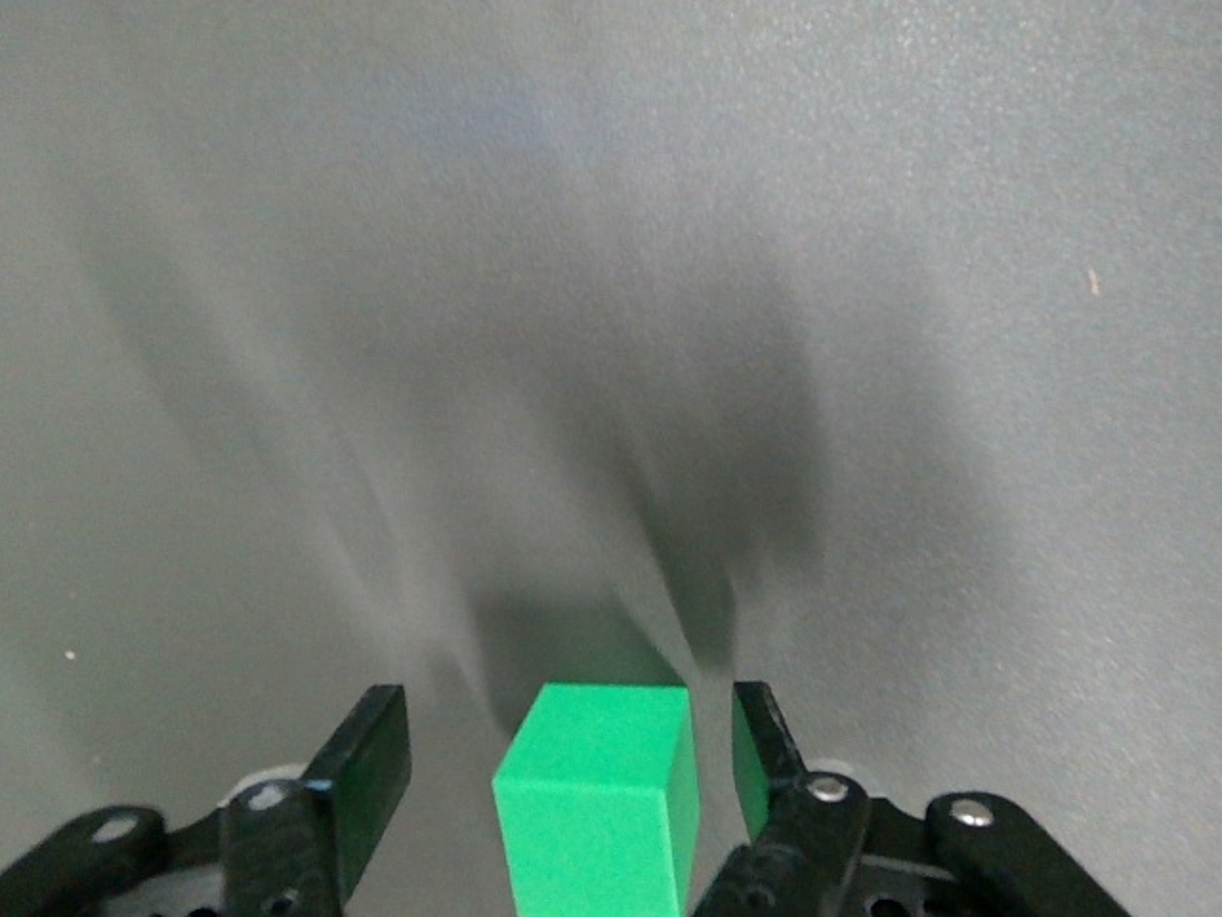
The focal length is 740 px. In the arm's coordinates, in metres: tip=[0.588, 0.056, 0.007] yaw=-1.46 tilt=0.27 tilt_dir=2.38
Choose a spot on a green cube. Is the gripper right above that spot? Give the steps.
Green cube: at (594, 784)
Going straight down, the gripper lands at: (570, 746)
Offset right in the image ≈ 0.011 m
Offset up in the image ≈ 0.012 m, ignoring height (the point only appears below the landing spot because of the viewpoint)
Image right, in the arm's axes = (cos(yaw), sin(yaw)) = (cos(-1.46), sin(-1.46)) = (0.111, -0.994)
Image up, in the arm's axes = (-sin(yaw), cos(yaw)) = (0.994, 0.111)
Move = offset right × image right + offset up × image up = 0.011 × (0.111, -0.994) + 0.012 × (0.994, 0.111) = (0.013, -0.010) m
New position = tip + move = (0.588, 0.056) + (0.013, -0.010) = (0.601, 0.046) m
Distance to move = √(0.013² + (-0.010)²) = 0.016 m
Lined up (within 0.02 m)? 0.016 < 0.02, so yes
